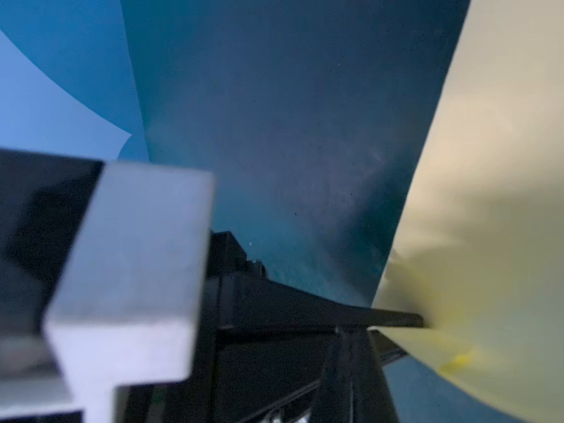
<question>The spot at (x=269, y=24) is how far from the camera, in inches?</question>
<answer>Looks like 7.4 in.</answer>
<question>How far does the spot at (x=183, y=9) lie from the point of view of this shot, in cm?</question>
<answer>Around 31.8 cm.</answer>
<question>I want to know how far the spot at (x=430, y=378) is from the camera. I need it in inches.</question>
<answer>Around 5.7 in.</answer>
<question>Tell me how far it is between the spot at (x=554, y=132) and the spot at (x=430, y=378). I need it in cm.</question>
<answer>About 11.2 cm, straight-line.</answer>
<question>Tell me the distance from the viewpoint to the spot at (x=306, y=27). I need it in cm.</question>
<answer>15.9 cm, roughly.</answer>
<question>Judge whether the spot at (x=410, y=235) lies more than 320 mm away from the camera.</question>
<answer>No</answer>
